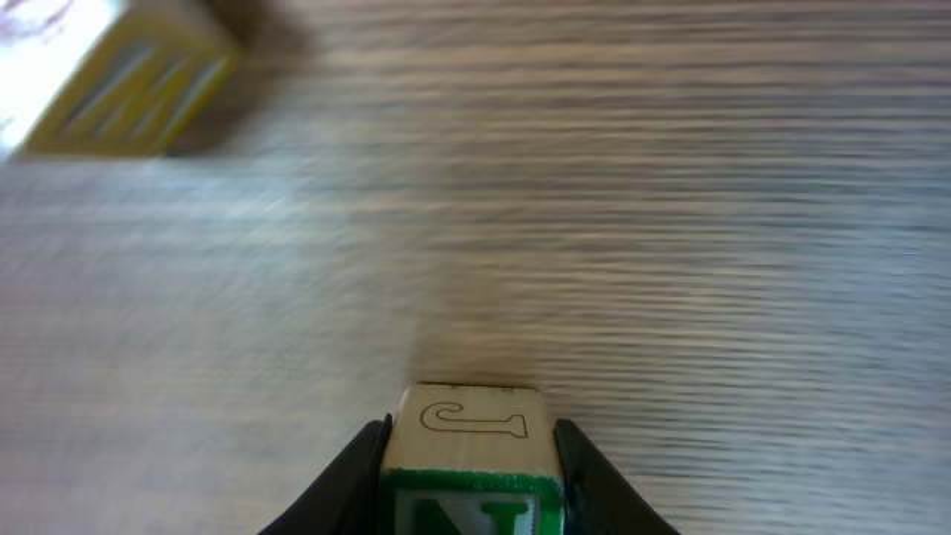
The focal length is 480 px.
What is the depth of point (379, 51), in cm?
9.3
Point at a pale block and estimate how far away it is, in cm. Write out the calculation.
Location: (470, 473)
Edge pixels: (384, 459), (557, 459)
Size in the image = 557 - 384 = 173 px
Real size ≈ 2.8 cm
Distance from the camera = focal length · real size / size in the image = 480 · 2.8 / 173 = 7.8 cm
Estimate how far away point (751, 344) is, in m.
0.10
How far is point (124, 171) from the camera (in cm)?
10.2
